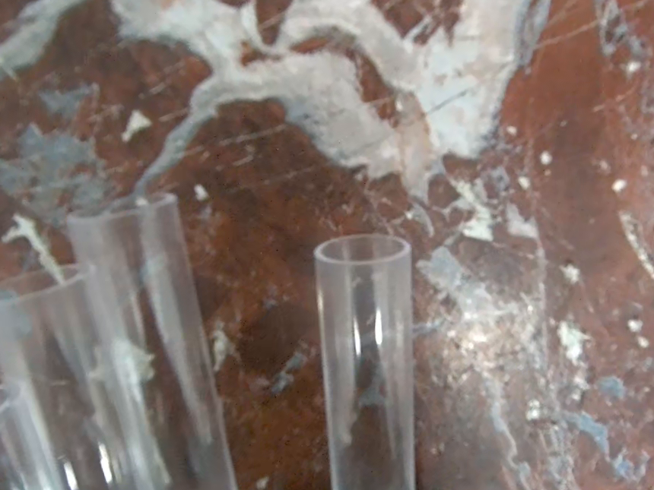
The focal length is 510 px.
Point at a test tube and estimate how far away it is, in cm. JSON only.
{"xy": [126, 240], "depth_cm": 8.4}
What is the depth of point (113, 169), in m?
0.081
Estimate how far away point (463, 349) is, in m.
0.095
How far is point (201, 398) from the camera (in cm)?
9.2
